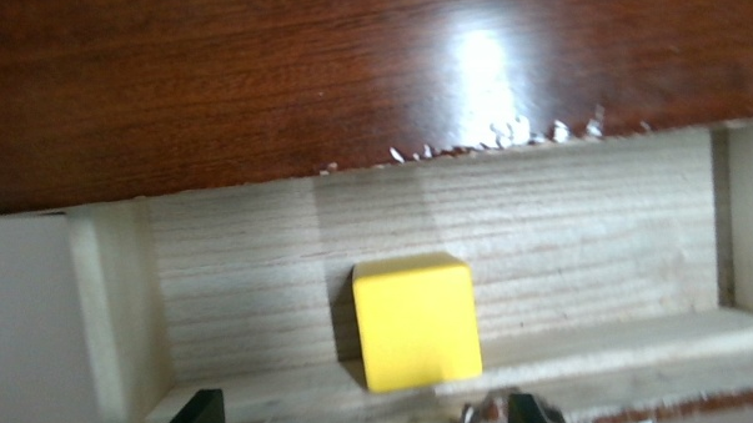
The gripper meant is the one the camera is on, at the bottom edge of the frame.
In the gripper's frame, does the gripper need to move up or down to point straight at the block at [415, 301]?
up

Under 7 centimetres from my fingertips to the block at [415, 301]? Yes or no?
yes

